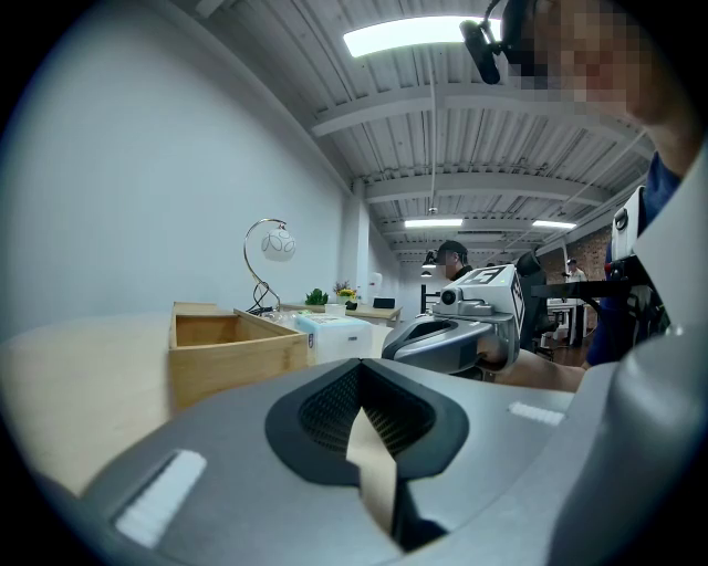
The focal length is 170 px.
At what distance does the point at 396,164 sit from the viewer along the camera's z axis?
2.418 meters

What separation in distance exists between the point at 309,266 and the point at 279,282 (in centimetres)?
49.3

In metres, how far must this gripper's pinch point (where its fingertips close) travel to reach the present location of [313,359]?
0.145

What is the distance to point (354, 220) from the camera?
2711 mm

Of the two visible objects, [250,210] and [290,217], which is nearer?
[250,210]

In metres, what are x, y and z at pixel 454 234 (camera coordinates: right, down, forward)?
(2.693, -1.236, 4.138)

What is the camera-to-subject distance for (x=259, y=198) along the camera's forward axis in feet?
4.070

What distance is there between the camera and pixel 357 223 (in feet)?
8.792

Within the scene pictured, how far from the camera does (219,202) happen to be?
3.050ft

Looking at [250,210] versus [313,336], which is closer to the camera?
[313,336]

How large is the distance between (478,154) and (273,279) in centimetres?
325.7

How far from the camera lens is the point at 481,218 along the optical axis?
140.55 inches

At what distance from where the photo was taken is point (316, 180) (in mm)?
1974

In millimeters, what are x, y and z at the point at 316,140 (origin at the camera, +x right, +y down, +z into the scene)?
(-490, -1732, 1697)

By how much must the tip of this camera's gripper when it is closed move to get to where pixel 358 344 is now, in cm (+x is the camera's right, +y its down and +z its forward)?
(-0.4, 5.1, 14.7)

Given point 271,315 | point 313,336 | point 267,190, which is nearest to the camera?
point 313,336

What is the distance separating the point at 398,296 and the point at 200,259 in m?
4.624

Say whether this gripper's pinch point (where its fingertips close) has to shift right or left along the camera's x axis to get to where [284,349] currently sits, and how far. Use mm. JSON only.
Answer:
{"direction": "left", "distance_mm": 75}

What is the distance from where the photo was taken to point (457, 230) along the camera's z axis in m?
3.965

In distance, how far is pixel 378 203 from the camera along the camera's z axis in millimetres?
3492

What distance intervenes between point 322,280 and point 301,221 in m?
0.796

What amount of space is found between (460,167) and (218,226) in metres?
3.351

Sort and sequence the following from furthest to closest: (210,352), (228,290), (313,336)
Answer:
(228,290), (313,336), (210,352)

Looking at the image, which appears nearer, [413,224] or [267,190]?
[267,190]

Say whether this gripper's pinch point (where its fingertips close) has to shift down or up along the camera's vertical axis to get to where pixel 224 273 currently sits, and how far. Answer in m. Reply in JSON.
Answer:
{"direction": "up", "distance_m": 0.097}

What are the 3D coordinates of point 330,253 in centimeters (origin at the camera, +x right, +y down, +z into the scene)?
(-37.3, -37.3, 235.1)

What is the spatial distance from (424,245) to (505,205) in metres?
2.333
